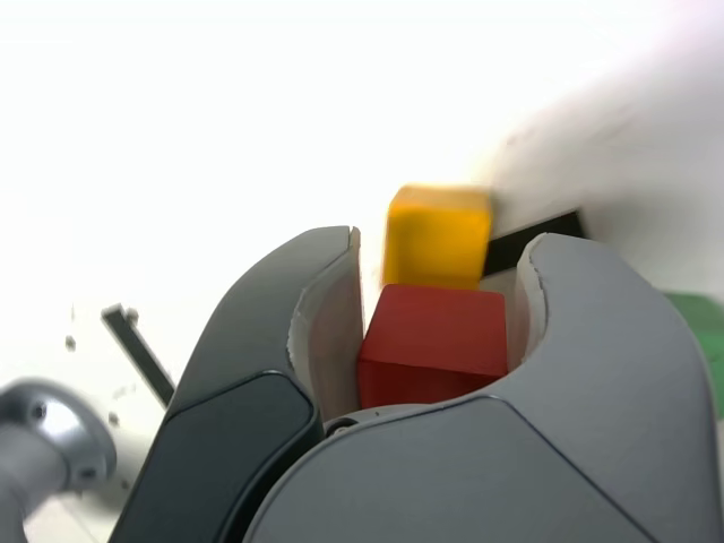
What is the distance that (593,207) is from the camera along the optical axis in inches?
7.74

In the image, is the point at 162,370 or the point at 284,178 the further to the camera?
the point at 162,370

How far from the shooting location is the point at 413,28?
18.5 cm

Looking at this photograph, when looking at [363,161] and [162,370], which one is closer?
[363,161]

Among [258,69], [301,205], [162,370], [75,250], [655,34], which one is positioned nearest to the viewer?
[655,34]

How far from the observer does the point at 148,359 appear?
29.5 cm

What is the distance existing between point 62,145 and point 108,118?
0.04 meters

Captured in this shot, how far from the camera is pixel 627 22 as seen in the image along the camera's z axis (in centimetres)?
16.8

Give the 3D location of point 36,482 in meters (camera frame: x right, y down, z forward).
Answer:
(-0.224, 0.146, 0.304)

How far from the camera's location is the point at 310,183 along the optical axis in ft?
0.73

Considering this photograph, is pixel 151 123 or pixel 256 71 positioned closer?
pixel 256 71

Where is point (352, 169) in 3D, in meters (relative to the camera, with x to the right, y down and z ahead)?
(-0.003, -0.050, 0.214)

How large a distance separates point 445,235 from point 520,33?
0.289 feet

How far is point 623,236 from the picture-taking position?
198mm

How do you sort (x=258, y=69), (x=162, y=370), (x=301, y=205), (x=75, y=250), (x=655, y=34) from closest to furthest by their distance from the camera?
(x=655, y=34) < (x=258, y=69) < (x=301, y=205) < (x=75, y=250) < (x=162, y=370)

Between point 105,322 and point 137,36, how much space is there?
178mm

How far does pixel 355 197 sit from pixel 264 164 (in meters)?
0.05

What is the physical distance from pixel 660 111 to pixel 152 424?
35.5 cm

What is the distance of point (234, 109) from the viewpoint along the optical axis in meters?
0.21

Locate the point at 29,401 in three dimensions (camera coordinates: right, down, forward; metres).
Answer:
(-0.240, 0.094, 0.319)

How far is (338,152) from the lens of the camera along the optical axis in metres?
0.21

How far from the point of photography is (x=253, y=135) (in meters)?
0.22

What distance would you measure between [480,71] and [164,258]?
19.7 centimetres
